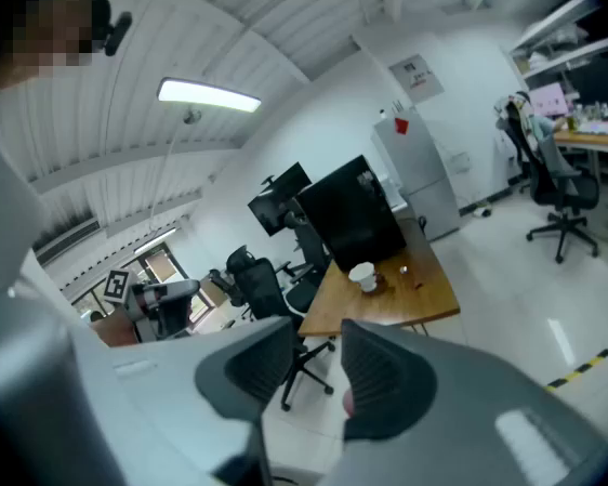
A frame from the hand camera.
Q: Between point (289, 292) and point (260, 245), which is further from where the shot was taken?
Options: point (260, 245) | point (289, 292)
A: point (260, 245)
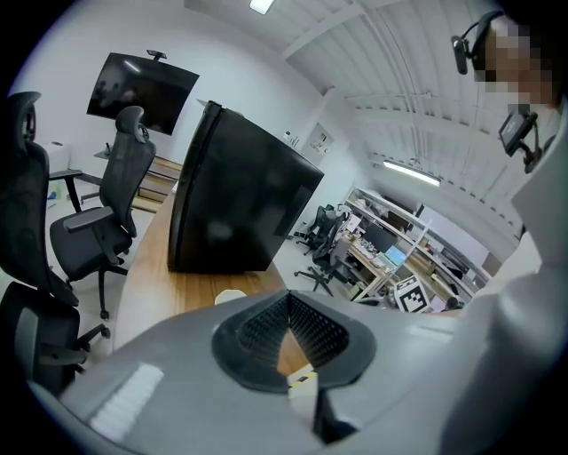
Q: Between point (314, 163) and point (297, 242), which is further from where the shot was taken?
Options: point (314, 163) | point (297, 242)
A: point (297, 242)
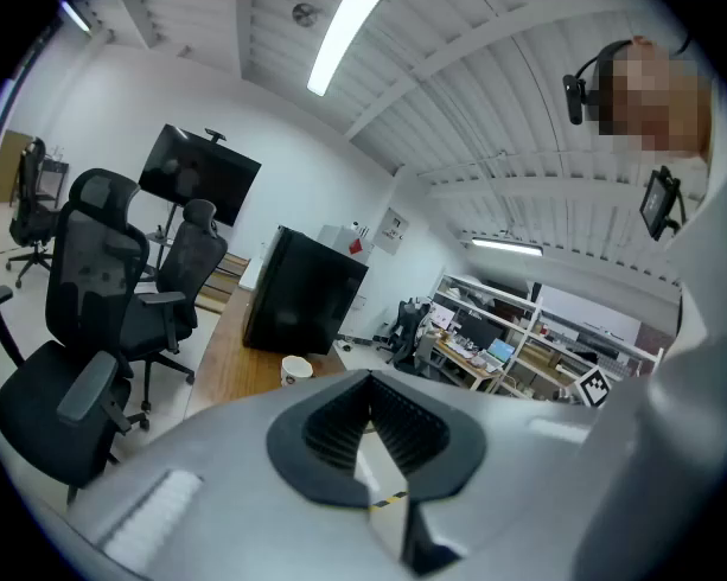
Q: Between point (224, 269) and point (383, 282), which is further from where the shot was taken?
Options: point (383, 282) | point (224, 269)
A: point (383, 282)
